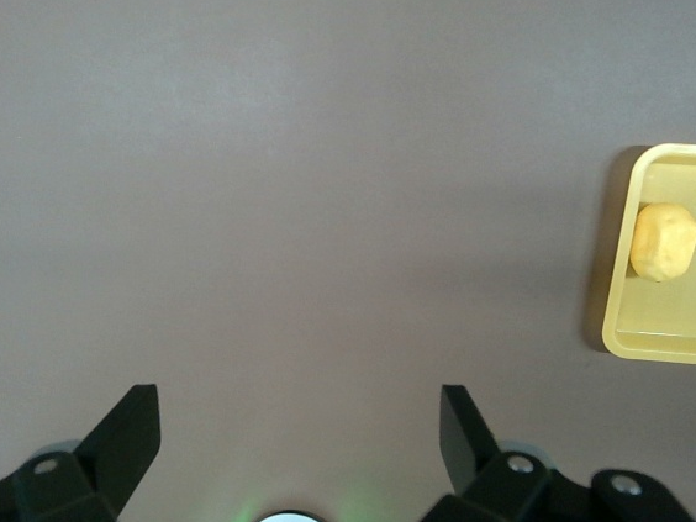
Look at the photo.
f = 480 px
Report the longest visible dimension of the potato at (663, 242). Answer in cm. 9.0
